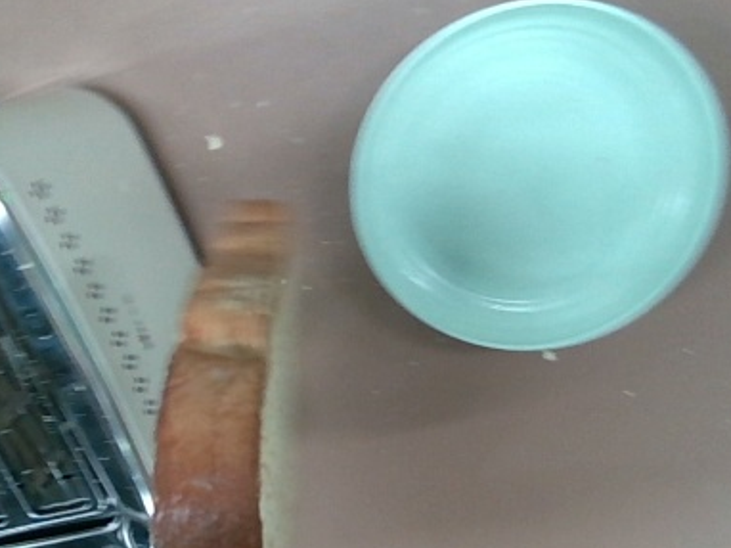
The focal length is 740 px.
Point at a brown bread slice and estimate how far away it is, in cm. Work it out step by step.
Location: (213, 485)
Endpoints: (157, 428), (262, 435)
Span in the image = √((262 - 157)² + (435 - 428)²) = 105 px
True span ≈ 1.8 cm
Depth = focal length × true span / span in the image = 740 × 1.8 / 105 = 12.7 cm
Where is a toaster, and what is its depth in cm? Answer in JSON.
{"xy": [37, 313], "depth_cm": 32.0}
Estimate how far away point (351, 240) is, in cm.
46.8
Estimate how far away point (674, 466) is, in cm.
49.1
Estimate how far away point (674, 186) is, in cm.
40.4
